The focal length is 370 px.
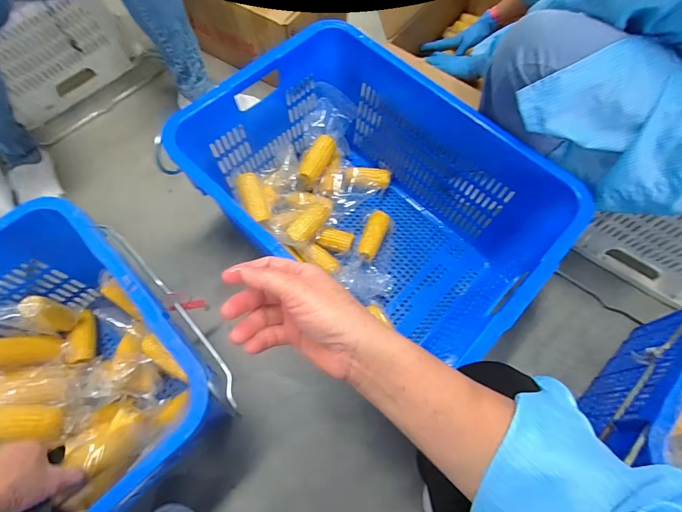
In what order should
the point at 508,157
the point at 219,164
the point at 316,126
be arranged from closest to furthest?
the point at 508,157 < the point at 219,164 < the point at 316,126

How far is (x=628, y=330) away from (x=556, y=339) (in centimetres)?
15.9

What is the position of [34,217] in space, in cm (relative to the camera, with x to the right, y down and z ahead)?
(-45.4, -5.8, 54.4)

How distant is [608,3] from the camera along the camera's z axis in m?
0.50

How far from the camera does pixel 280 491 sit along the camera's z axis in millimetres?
663

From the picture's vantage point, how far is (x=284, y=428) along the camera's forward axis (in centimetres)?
70.4

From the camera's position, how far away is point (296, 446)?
27.29 inches

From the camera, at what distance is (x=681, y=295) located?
80.3cm

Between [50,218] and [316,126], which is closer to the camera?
[50,218]

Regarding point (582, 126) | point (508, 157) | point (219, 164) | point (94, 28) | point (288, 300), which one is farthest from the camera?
point (94, 28)

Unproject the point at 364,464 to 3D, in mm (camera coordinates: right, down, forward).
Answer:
(43, 393, 690)

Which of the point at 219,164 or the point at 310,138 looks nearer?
the point at 219,164

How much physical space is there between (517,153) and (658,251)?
0.42 meters

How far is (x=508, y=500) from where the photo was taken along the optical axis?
9.40 inches

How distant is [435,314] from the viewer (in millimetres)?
796

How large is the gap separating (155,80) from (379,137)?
677 millimetres

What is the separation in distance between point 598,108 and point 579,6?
144mm

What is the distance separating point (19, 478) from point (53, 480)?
1.47 inches

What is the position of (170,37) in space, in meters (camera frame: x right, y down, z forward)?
(-0.368, -0.472, 0.792)

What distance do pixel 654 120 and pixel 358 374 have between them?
0.58 m

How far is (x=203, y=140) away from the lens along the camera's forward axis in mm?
669

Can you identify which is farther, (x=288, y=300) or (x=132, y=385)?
(x=132, y=385)

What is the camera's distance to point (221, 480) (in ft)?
2.21
